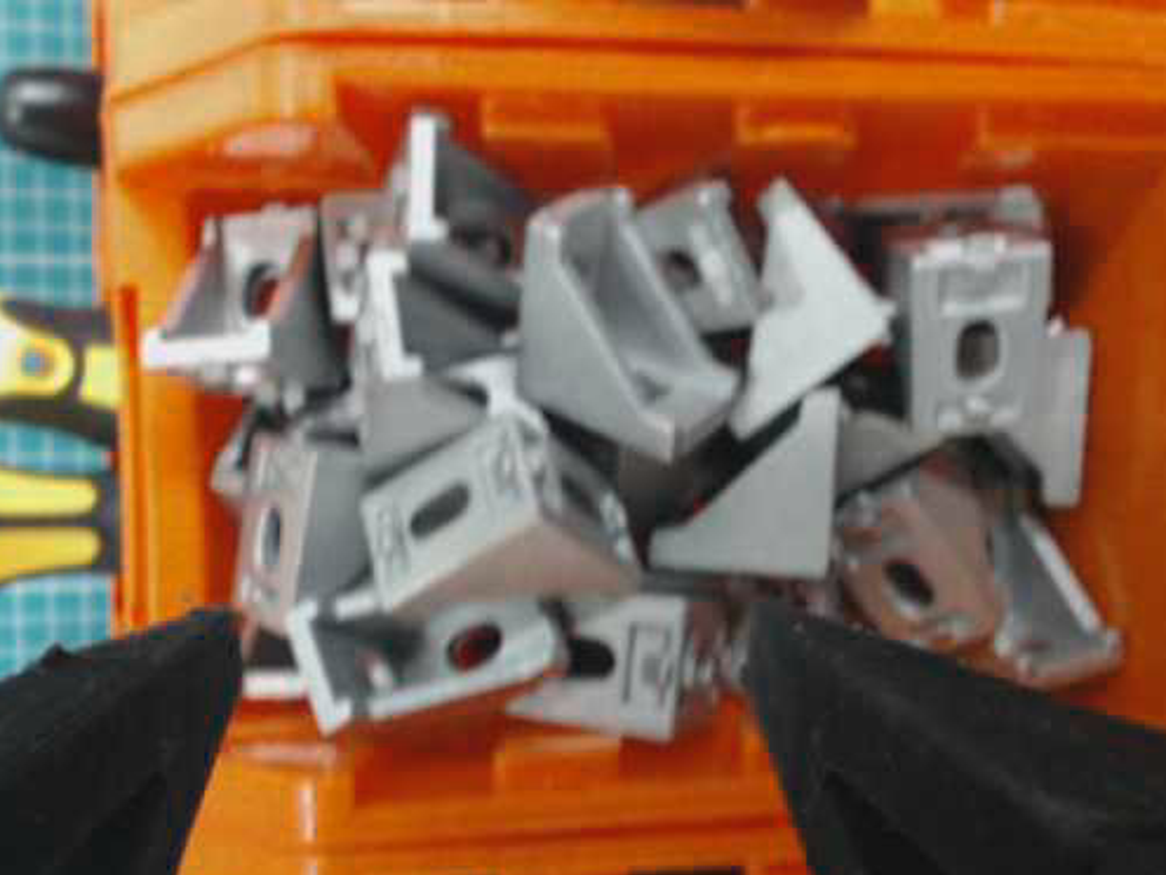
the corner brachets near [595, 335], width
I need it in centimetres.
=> 2.6 centimetres
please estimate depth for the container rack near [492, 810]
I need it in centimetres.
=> 20.7 centimetres
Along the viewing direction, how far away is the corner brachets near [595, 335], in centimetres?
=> 21.7 centimetres
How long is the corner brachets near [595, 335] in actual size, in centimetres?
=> 3.9 centimetres
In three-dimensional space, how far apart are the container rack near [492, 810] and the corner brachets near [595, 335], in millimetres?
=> 68 millimetres
